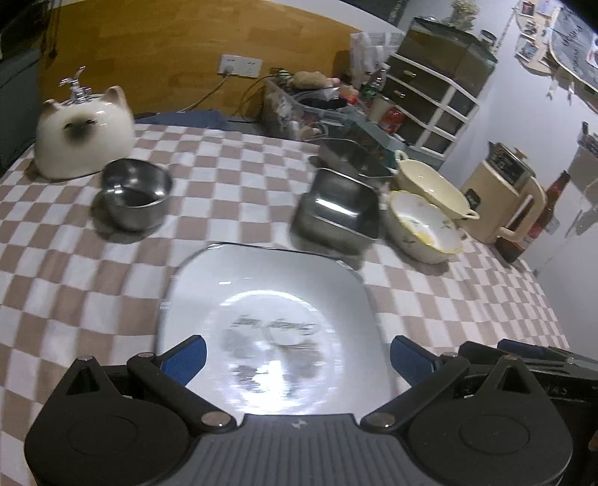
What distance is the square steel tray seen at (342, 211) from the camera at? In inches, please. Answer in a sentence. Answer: The square steel tray seen at (342, 211) is at a depth of 16.7 inches.
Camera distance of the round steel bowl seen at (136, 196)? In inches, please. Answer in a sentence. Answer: The picture puts the round steel bowl seen at (136, 196) at a depth of 11.8 inches.
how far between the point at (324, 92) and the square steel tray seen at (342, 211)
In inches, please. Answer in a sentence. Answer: The real-world distance between the point at (324, 92) and the square steel tray seen at (342, 211) is approximately 29.0 inches.
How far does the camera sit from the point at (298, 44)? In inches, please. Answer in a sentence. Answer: The picture puts the point at (298, 44) at a depth of 34.3 inches.
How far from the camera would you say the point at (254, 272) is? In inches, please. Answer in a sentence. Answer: Looking through the camera, the point at (254, 272) is about 10.5 inches away.
